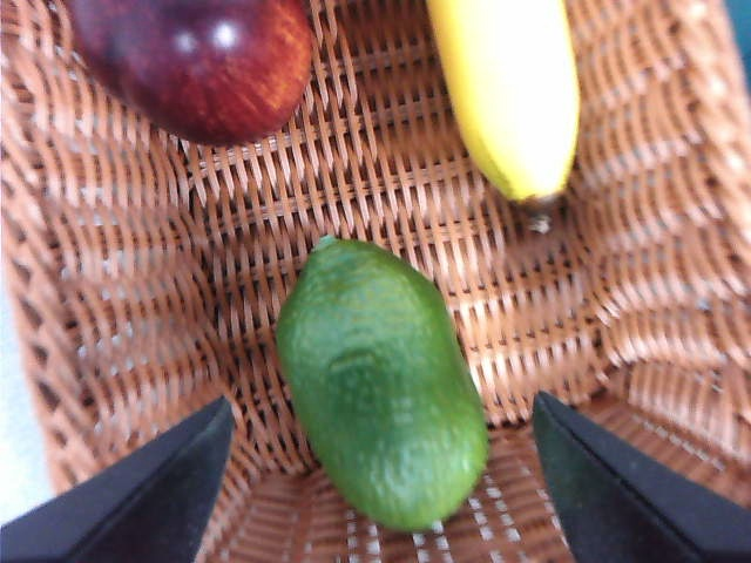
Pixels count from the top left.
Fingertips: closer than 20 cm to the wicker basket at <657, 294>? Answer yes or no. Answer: yes
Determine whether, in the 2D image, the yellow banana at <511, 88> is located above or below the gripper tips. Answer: The yellow banana at <511, 88> appears above the gripper tips in the 2D image.
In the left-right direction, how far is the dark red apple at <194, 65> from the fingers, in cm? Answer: Should be 5.1 cm left.
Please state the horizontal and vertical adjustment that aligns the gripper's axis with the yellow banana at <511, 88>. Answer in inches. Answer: Shift 1.4 in right and 2.7 in up.
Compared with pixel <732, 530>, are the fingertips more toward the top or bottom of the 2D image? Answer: The fingertips are nearer the top of the 2D image than pixel <732, 530>.
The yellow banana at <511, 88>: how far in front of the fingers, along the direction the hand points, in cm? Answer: About 5.8 cm.
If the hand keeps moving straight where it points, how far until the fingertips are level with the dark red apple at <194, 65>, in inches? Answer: Approximately 1.9 in.
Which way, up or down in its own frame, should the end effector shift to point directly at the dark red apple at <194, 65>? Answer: It's up.
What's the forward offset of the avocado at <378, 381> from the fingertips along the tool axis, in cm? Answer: About 1.6 cm along the axis.
